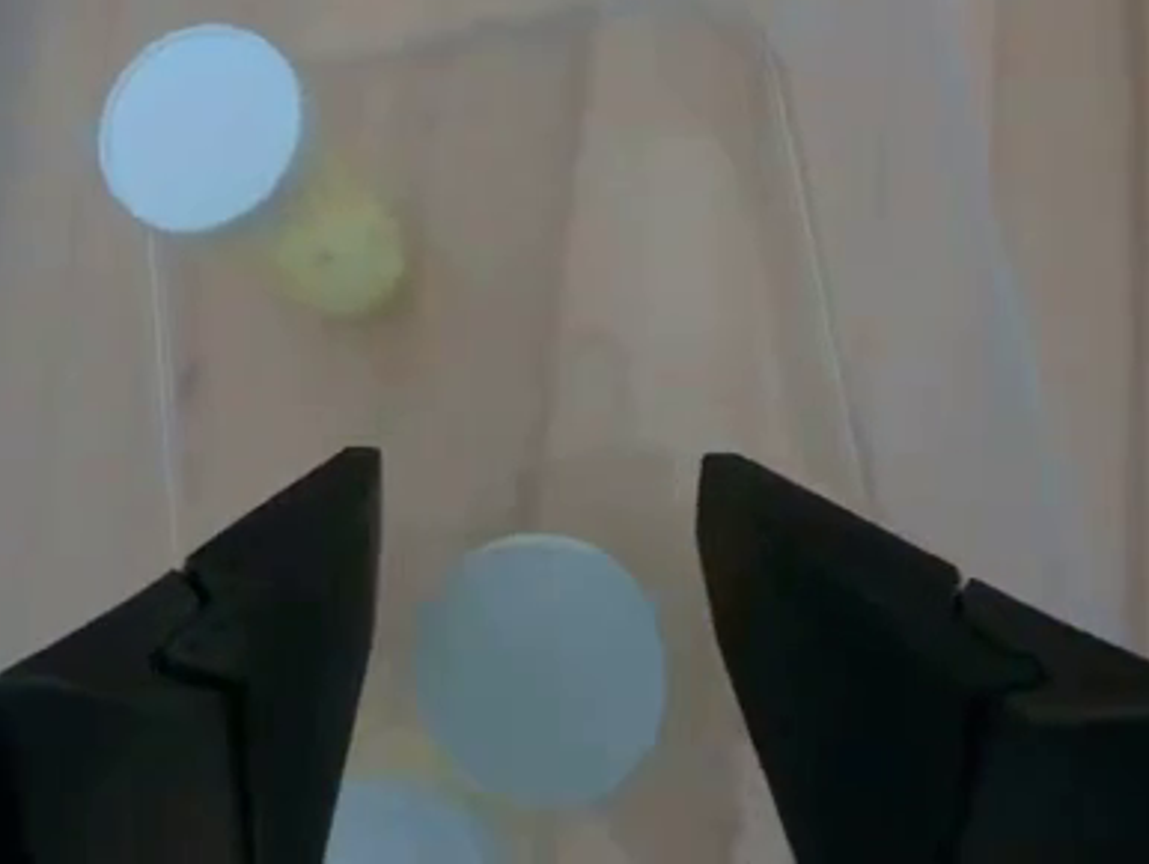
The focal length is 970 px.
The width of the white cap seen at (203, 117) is 0.9 inches.
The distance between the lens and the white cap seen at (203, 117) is 4.0 inches.
